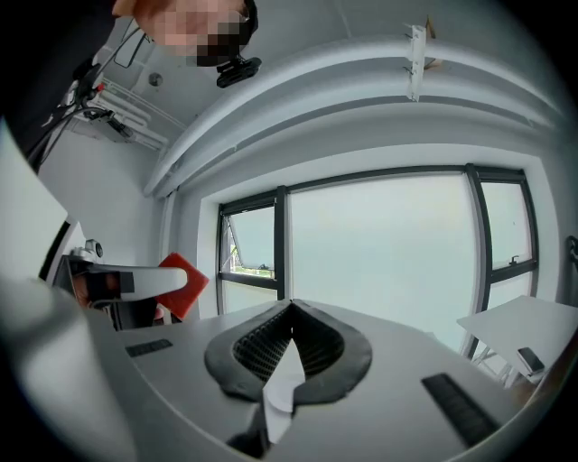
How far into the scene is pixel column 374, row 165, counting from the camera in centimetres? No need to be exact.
approx. 81 centimetres
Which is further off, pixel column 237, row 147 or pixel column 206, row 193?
pixel column 206, row 193
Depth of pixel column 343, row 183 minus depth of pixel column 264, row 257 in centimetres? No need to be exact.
approx. -53 centimetres
